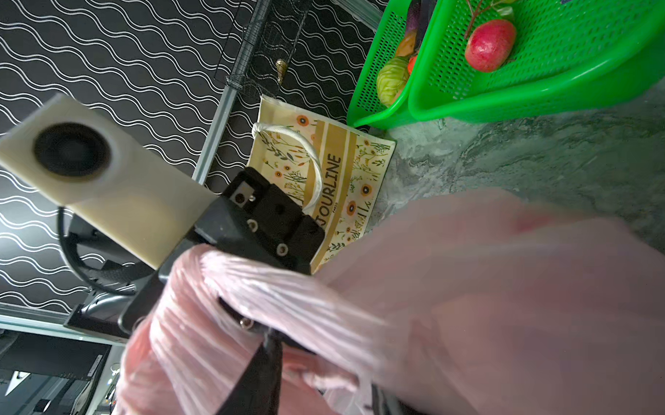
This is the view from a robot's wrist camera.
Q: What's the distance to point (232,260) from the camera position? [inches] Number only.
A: 3.4
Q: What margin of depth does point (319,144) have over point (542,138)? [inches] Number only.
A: 8.9
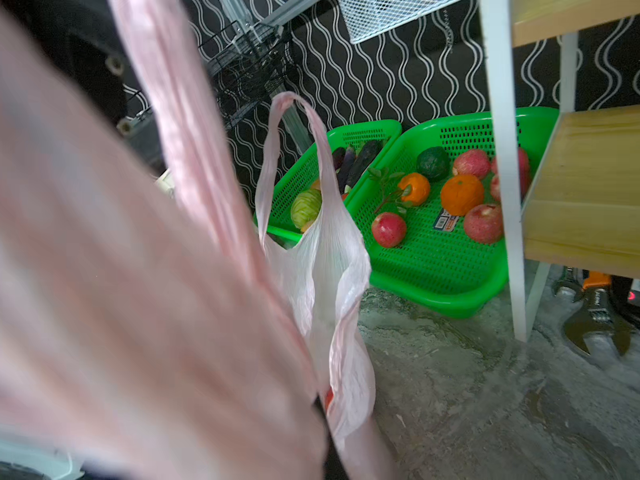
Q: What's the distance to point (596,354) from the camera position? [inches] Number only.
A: 12.3
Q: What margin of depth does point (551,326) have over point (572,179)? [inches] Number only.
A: 2.9
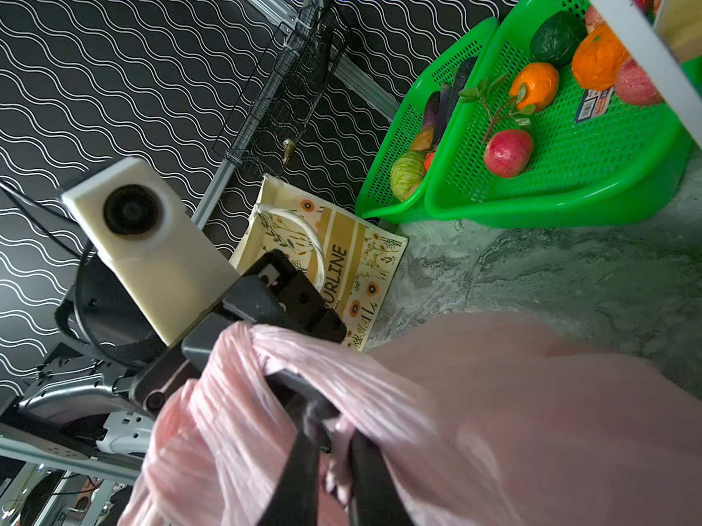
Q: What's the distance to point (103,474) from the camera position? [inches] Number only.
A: 22.6
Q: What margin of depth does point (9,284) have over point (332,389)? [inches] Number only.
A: 16.9
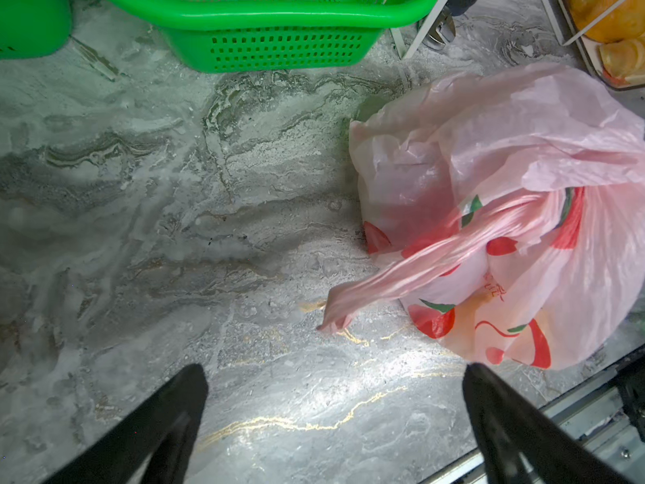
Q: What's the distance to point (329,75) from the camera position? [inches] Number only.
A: 11.3
